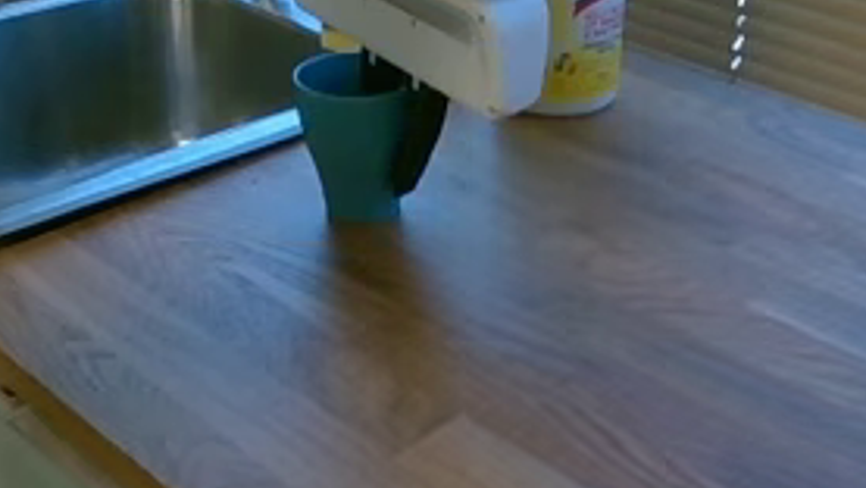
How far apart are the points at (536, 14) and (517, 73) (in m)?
0.034
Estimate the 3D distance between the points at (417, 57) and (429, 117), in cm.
4.7
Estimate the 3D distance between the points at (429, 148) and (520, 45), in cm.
13.0
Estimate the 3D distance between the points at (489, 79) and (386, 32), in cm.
9.1
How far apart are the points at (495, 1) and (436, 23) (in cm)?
5.6
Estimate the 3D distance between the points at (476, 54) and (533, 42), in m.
0.033
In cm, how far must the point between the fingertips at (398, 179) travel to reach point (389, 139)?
3.0
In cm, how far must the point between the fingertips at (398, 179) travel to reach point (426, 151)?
3.9
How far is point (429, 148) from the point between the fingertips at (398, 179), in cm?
4.1
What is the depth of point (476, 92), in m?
0.709
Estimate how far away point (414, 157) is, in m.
0.790
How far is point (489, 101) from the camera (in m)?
0.703
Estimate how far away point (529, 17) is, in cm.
68.4
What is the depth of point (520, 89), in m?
0.700
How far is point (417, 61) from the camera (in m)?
0.738
